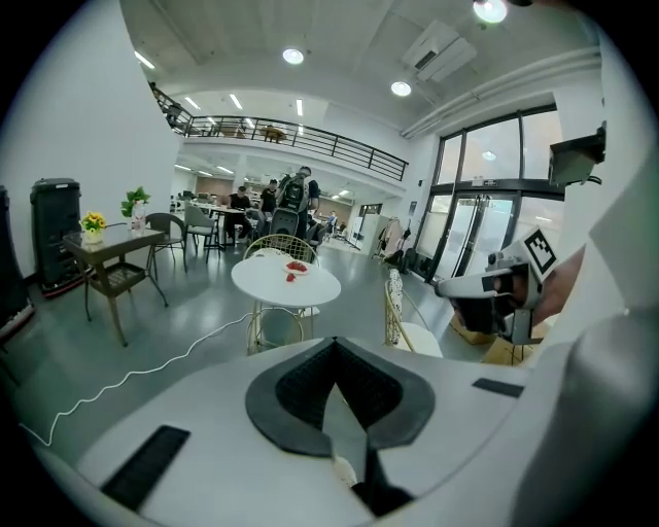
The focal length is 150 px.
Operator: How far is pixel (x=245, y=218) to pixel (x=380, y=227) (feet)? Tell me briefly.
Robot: Somewhere around 13.6 feet.
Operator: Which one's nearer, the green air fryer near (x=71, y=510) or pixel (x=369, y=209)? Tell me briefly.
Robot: I can't answer that: there isn't a green air fryer in the photo.
